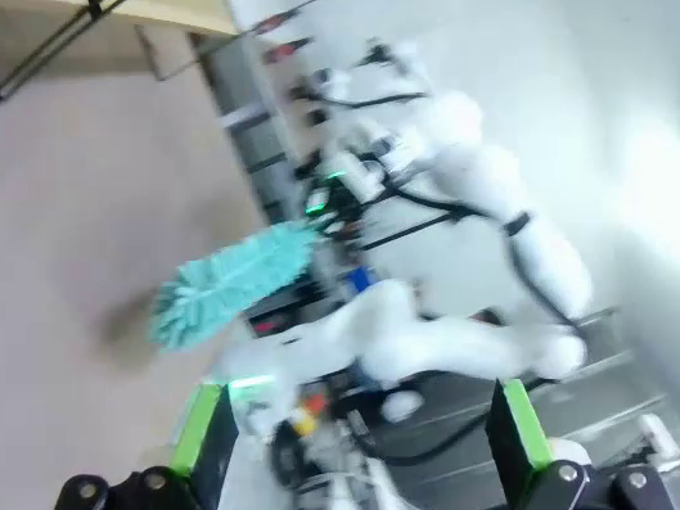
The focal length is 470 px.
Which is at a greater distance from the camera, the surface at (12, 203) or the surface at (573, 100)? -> the surface at (573, 100)
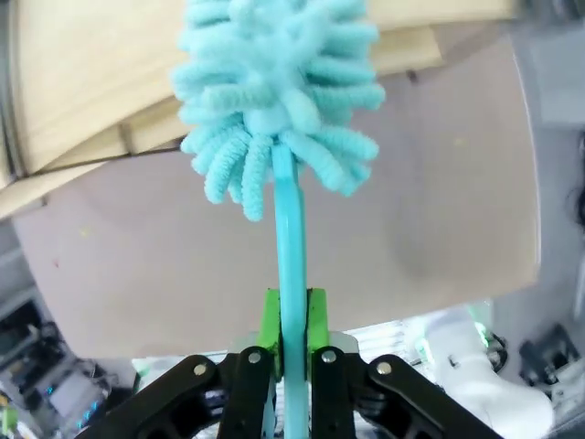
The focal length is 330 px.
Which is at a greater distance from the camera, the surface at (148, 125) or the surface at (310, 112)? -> the surface at (148, 125)
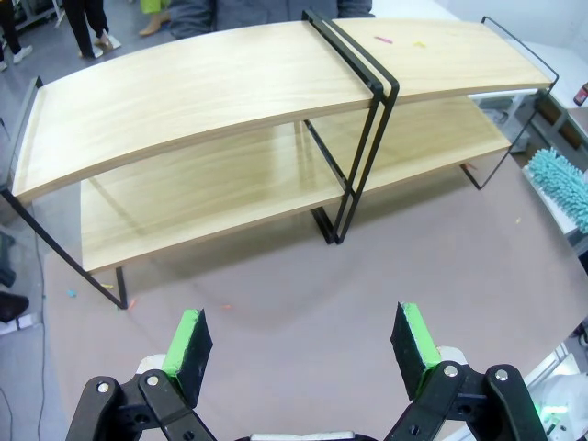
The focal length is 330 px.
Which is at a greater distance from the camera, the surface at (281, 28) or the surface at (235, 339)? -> the surface at (235, 339)
